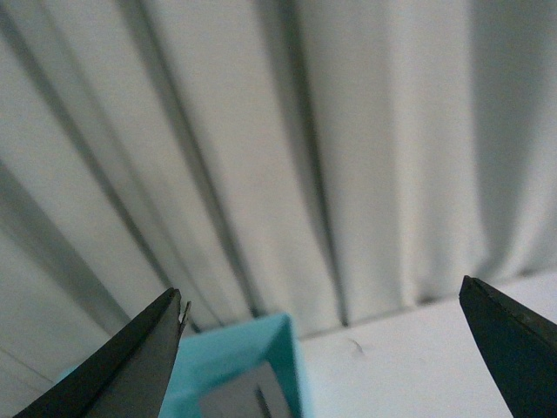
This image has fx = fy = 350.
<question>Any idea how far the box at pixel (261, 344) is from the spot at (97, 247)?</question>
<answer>23.1 cm.</answer>
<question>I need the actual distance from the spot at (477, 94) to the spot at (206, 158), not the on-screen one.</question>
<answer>26.8 cm.</answer>
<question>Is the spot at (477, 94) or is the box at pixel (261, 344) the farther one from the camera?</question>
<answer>The box at pixel (261, 344).</answer>
